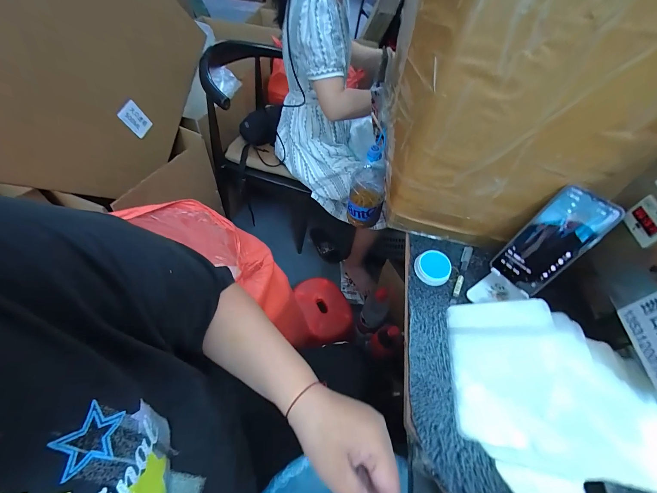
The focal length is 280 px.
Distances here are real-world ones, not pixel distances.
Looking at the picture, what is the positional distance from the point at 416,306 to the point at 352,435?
9.85 inches

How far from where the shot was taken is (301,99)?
2.991 feet

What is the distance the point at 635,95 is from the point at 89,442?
2.038 feet

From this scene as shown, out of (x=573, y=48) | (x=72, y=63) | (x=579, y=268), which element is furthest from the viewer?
(x=72, y=63)

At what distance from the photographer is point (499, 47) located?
1.117 feet

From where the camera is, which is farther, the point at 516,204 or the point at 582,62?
the point at 516,204

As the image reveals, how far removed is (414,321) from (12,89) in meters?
1.213

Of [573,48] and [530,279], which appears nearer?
[573,48]

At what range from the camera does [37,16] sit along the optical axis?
2.282ft

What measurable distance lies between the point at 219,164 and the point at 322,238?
0.542 m

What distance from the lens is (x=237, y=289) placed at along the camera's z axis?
1.332 ft

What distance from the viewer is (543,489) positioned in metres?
0.315

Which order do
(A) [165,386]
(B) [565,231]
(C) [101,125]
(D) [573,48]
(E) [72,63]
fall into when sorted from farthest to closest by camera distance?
(C) [101,125] → (E) [72,63] → (B) [565,231] → (D) [573,48] → (A) [165,386]

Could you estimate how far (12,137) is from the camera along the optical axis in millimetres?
840

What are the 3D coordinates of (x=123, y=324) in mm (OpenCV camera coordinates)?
(-171, 65, 231)

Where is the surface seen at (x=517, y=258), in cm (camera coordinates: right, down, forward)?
(30.2, 1.9, 44.5)

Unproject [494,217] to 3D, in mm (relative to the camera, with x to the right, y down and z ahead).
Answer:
(289, -50, 484)

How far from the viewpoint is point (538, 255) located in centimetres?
42.8

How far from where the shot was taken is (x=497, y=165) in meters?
0.419

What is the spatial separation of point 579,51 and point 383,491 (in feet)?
1.658

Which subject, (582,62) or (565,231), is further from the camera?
(565,231)

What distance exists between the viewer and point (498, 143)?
1.315 feet

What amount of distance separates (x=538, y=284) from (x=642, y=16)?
1.062ft
